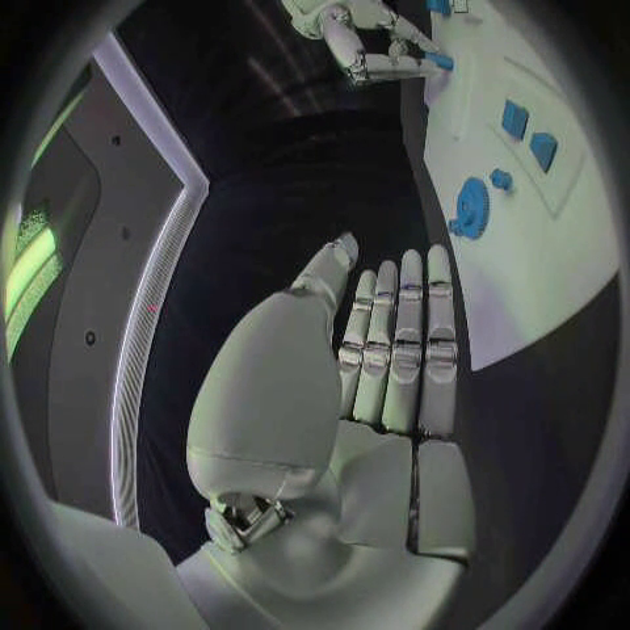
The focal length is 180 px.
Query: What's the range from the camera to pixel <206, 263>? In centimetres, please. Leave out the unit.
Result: 100.6
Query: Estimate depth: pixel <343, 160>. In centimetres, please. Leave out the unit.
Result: 86.4
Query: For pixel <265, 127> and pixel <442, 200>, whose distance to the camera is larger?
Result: pixel <265, 127>
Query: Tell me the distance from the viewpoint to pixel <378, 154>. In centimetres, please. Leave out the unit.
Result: 80.3
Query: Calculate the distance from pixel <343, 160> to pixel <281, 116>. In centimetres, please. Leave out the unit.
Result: 53.5
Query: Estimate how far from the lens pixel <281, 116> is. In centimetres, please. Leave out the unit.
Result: 90.0
